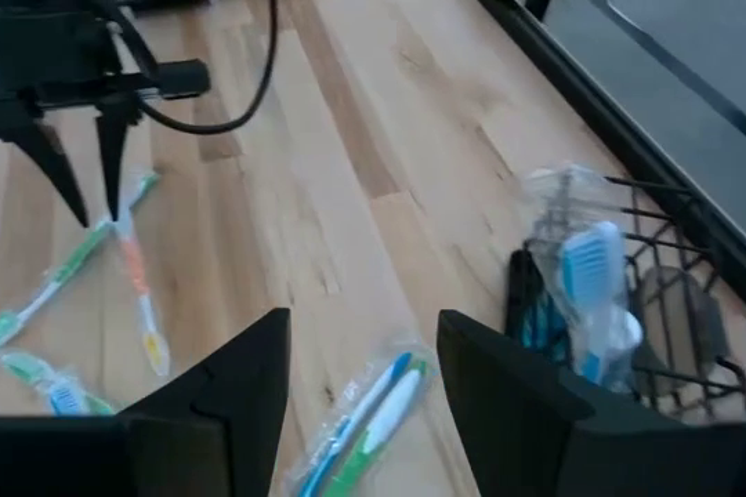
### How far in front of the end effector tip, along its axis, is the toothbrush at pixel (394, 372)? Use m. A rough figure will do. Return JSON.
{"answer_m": 0.15}

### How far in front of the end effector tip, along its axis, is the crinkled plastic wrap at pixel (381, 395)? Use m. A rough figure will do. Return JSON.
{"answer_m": 0.14}

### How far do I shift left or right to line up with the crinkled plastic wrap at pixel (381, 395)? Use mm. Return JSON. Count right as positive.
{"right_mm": 26}

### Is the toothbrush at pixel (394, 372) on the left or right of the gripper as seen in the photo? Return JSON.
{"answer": "right"}

